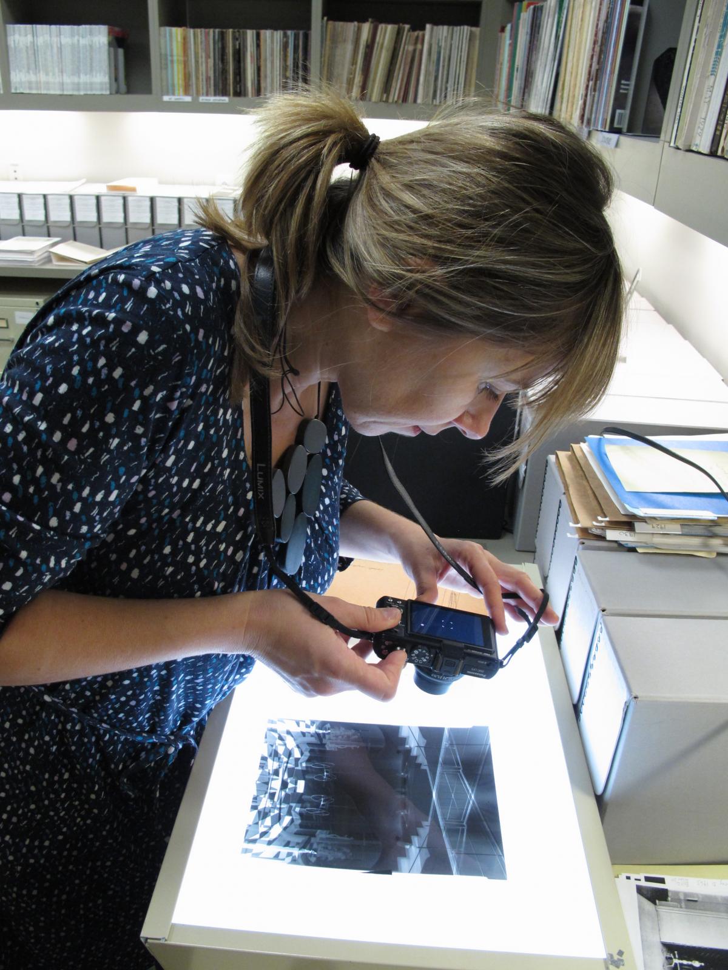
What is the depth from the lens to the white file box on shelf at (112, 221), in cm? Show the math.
Edge pixels: (111, 193), (114, 248)
Real size parallel to the image plane ≈ 22.7 cm
Apparent size = √((114 − 111)² + (248 − 193)²) = 55 px
Focal length ≈ 730 px
Distance from the camera = focal length × real size ÷ apparent size = 730 × 22.7 ÷ 55 = 301.3 cm
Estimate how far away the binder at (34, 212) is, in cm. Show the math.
Edge pixels: (32, 193), (36, 236)
Real size parallel to the image plane ≈ 17.6 cm
Apparent size = √((36 − 32)² + (236 − 193)²) = 43 px
Distance from the camera = focal length × real size ÷ apparent size = 730 × 17.6 ÷ 43 = 298.8 cm
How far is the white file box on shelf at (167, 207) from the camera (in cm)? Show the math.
Edge pixels: (166, 187), (167, 231)
Real size parallel to the image plane ≈ 18.1 cm
Apparent size = √((167 − 166)² + (231 − 187)²) = 44 px
Distance from the camera = focal length × real size ÷ apparent size = 730 × 18.1 ÷ 44 = 300.3 cm
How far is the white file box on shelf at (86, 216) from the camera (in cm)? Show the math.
Edge pixels: (83, 193), (88, 244)
Real size parallel to the image plane ≈ 21.1 cm
Apparent size = √((88 − 83)² + (244 − 193)²) = 51 px
Distance from the camera = focal length × real size ÷ apparent size = 730 × 21.1 ÷ 51 = 302.0 cm
